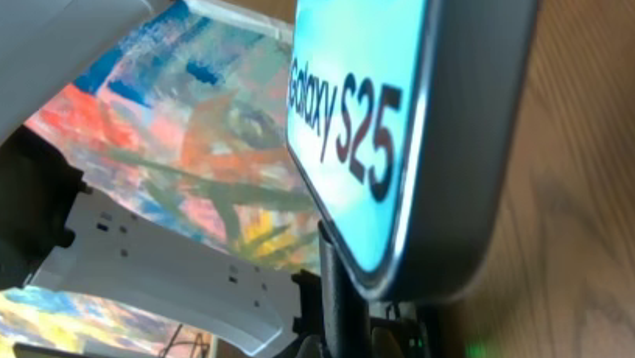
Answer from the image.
Query: Please report the distance between the lens and the point at <234, 304>.
Options: 41 centimeters | 17 centimeters | 26 centimeters
Result: 41 centimeters
Query: Camera distance of the point at <257, 217>?
Options: 77 centimeters | 128 centimeters
Result: 128 centimeters
Query: depth check: the point at <3, 5> beyond the point at <187, 293>?
Options: No | Yes
Result: No
Query: Find the distance between the point at <598, 296> and the point at <3, 5>.
Options: 38 centimeters | 170 centimeters | 80 centimeters | 359 centimeters
Result: 38 centimeters
Query: How much more remote from the camera is the point at <215, 14> than the point at <598, 296>?
Options: 34 centimeters | 50 centimeters
Result: 50 centimeters
Query: Estimate the distance between the camera and the point at <262, 229>.
Options: 132 centimeters | 207 centimeters
Result: 132 centimeters
